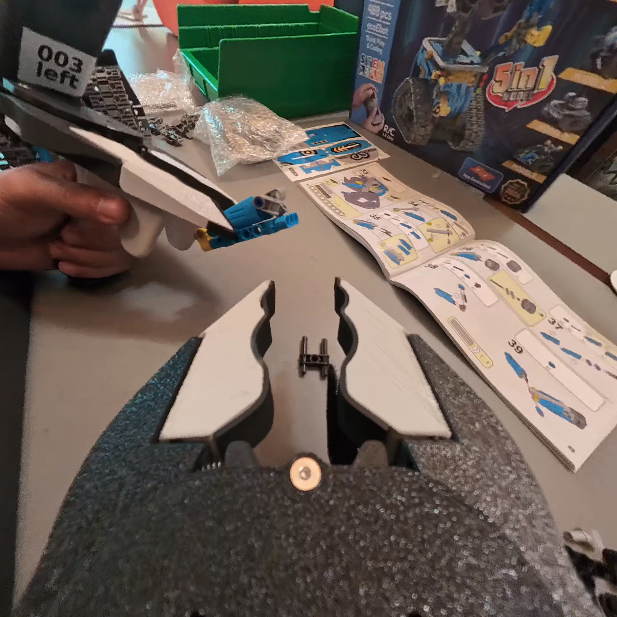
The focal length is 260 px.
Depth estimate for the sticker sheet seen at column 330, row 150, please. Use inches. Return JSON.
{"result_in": 15.5}

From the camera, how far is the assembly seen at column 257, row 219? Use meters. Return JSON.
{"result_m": 0.154}

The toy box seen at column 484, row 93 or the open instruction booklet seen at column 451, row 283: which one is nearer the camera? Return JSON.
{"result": "open instruction booklet"}

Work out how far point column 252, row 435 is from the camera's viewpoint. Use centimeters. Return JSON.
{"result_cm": 7.2}

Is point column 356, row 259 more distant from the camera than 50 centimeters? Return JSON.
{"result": false}

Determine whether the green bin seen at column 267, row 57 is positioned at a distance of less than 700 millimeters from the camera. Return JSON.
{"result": true}

